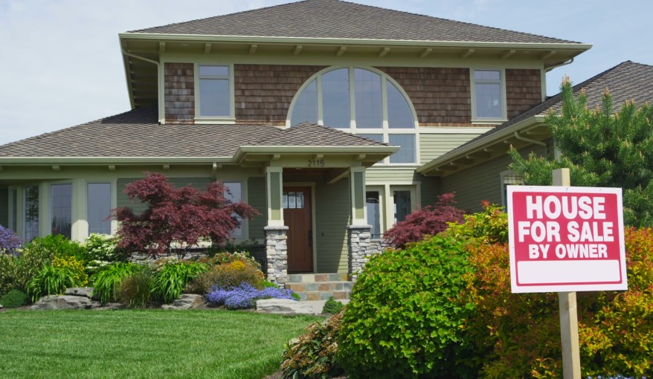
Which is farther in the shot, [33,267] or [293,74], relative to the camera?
[293,74]

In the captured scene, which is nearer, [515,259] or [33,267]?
[515,259]

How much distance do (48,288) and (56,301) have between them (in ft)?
1.80

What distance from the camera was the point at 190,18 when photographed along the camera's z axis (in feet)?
70.3

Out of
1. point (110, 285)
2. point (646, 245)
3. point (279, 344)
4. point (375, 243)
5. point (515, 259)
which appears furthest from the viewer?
point (375, 243)

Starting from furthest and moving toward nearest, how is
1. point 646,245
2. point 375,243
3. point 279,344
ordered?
point 375,243
point 279,344
point 646,245

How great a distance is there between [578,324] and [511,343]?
50cm

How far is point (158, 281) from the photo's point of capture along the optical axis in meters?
13.5

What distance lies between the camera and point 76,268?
15.0 m

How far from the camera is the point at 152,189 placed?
48.9 feet

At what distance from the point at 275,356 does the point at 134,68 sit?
14.6 m

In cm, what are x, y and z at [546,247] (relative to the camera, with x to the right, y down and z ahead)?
(128, 34, 406)

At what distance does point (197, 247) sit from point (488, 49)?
9756 millimetres

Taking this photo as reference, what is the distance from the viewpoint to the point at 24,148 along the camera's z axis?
16.7 metres

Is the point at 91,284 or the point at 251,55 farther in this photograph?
the point at 251,55

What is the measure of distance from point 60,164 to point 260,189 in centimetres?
479

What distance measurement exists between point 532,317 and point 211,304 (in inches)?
353

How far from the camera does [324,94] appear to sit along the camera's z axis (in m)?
19.5

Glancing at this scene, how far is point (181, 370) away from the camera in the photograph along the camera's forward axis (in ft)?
23.9

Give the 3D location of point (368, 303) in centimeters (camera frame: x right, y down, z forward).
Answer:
(33, 90, 547)

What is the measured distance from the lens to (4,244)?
50.7 ft

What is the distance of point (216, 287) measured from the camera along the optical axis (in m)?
13.4

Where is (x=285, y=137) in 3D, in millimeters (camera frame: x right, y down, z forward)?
(-939, -1193, 15883)
